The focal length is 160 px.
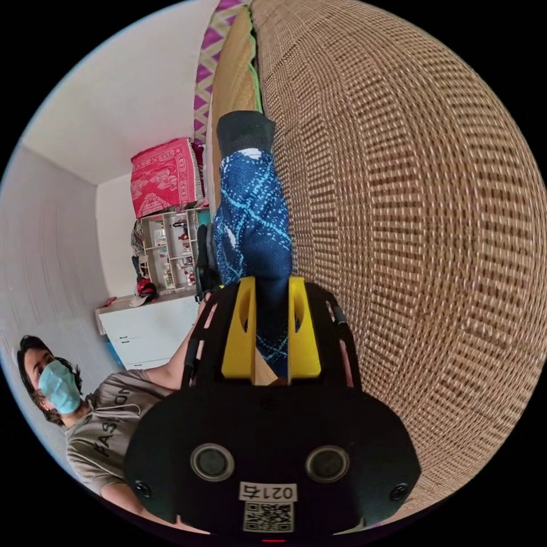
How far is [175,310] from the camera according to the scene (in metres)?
1.941

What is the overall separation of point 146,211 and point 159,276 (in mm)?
1095

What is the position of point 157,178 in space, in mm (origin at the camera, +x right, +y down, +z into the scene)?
(-1530, -1280, 1488)

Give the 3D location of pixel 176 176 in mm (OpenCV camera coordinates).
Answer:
(-1261, -1274, 1552)

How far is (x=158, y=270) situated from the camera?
7.359ft

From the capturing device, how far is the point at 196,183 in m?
1.687

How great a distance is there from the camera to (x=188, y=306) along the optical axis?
1987 millimetres

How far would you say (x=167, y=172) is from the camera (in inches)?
59.09

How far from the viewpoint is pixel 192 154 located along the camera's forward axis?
147.7cm

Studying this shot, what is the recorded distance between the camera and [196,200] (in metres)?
1.761

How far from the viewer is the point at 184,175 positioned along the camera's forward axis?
1.571 m

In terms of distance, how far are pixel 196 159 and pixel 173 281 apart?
1.826 metres

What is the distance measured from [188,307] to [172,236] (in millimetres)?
1128

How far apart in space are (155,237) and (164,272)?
58.9 centimetres

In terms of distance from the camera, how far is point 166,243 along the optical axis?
2.054m

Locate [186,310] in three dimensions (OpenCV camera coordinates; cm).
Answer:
(-123.9, 45.4, 198.7)
